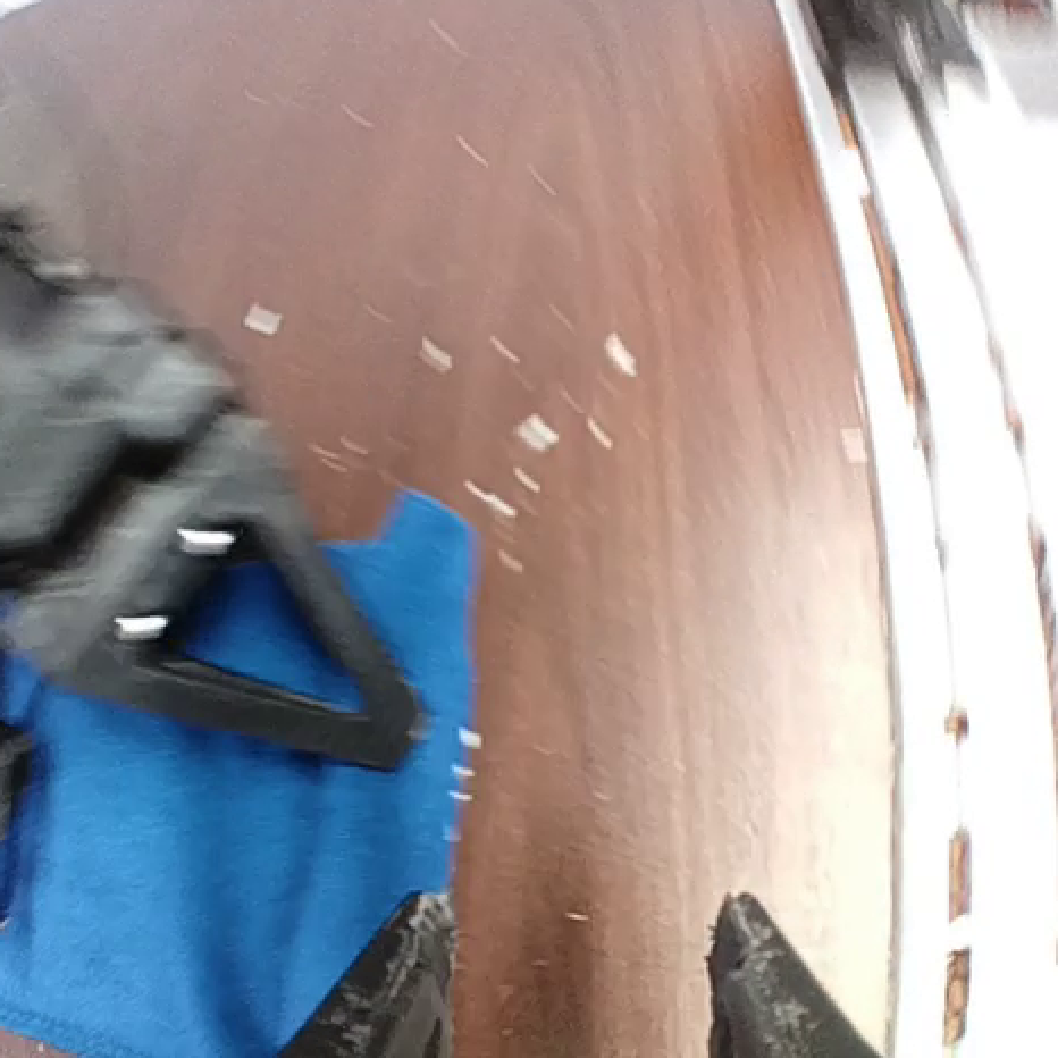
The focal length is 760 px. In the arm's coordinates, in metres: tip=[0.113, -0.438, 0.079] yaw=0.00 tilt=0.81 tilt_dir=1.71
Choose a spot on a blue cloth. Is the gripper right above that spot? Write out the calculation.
Blue cloth: pixel (210, 875)
Where the gripper would land: (622, 887)
Offset right in the image ≈ -0.098 m
Offset up in the image ≈ -0.003 m
Image right, in the arm's axes = (cos(yaw), sin(yaw)) = (cos(0.00), sin(0.00)) = (1.000, 0.000)
Image up, in the arm's axes = (-sin(yaw), cos(yaw)) = (0.000, 1.000)
Move = offset right × image right + offset up × image up = -0.098 × (1.000, 0.000) + (-0.003) × (0.000, 1.000) = (-0.098, -0.003) m
Target = tip + move = (0.113, -0.438) + (-0.098, -0.003) = (0.015, -0.441) m
Distance to move = √((-0.098)² + (-0.003)²) = 0.098 m
Lined up (within 0.02 m)? 0.098 ≥ 0.02, so no
